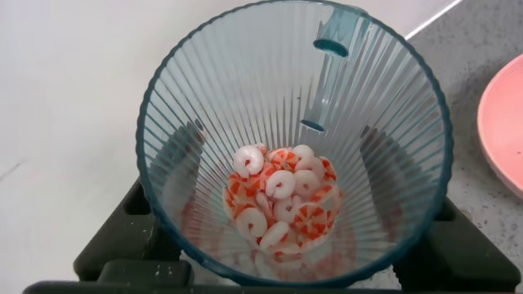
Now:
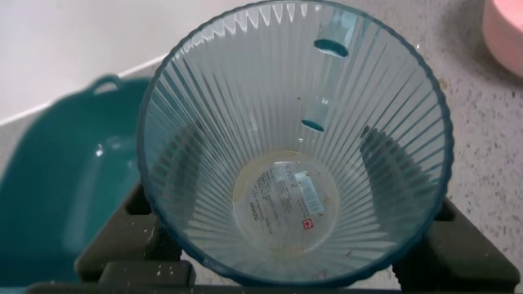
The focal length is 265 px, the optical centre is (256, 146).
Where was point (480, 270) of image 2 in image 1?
on the gripper
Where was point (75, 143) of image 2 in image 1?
out of view
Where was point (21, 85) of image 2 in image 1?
[54, 269]
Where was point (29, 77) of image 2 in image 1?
[60, 262]
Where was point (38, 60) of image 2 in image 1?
[63, 248]
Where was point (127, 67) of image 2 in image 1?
hidden
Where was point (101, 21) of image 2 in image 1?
[107, 203]
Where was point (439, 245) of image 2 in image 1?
on the gripper
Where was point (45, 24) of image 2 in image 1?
[60, 224]
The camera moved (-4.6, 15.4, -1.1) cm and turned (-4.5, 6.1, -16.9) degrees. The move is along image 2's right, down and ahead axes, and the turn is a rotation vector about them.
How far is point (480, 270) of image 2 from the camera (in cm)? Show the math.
Same point in image 1: it moves with the camera, so can't triangulate
Depth by eye ≈ 6.2 cm
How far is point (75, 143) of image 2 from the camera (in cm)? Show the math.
Same point in image 1: out of view, so can't triangulate
Depth by eye ≈ 33.7 cm
